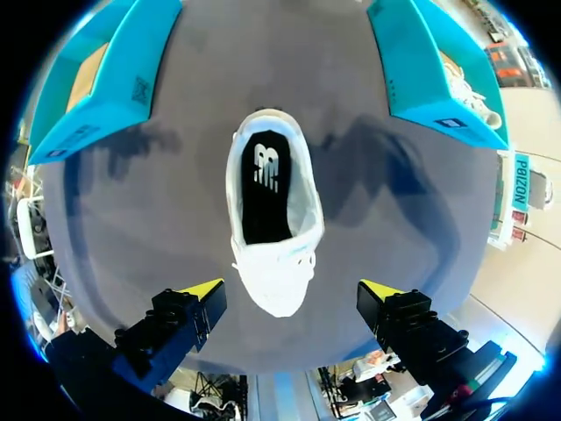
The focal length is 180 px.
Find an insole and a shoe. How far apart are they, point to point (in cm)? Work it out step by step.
Insole: pixel (266, 155), depth ~ 20.8 cm
Shoe: pixel (275, 212), depth ~ 24.0 cm
Gap in the image plane ~ 6.7 cm
Depth gap = 24.0 - 20.8 = 3.2 cm
Distance = sqrt(gap in the image plane**2 + depth gap**2) = sqrt(6.7**2 + 3.2**2) = 7.4 cm
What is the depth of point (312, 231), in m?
0.142
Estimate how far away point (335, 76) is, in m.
0.231
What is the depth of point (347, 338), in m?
0.379
